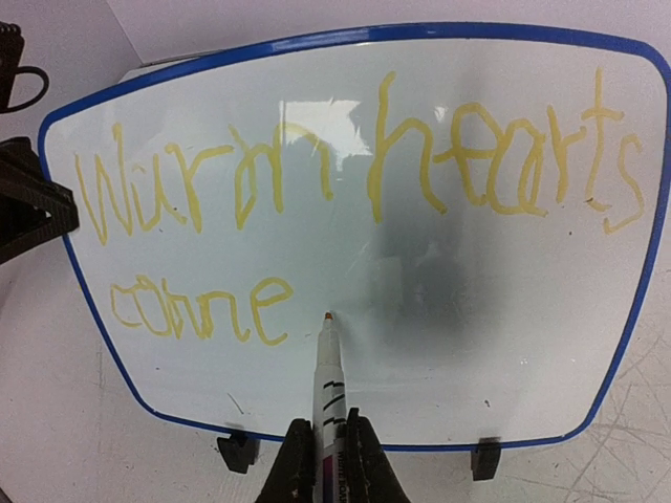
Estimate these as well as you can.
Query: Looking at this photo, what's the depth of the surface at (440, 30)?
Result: 10.0 cm
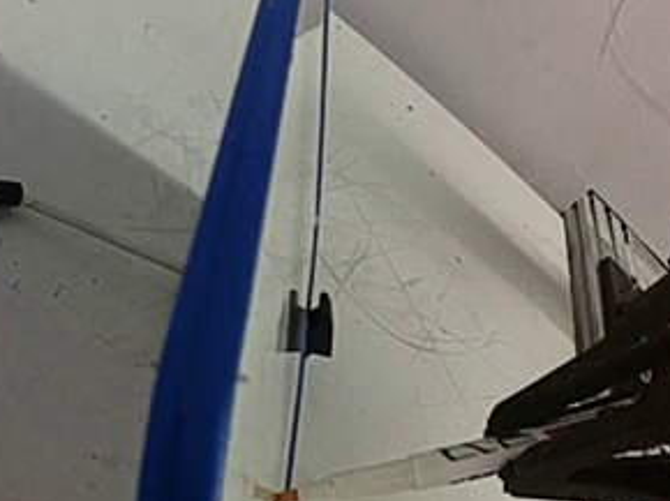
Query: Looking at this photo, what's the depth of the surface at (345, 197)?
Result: 49.8 cm
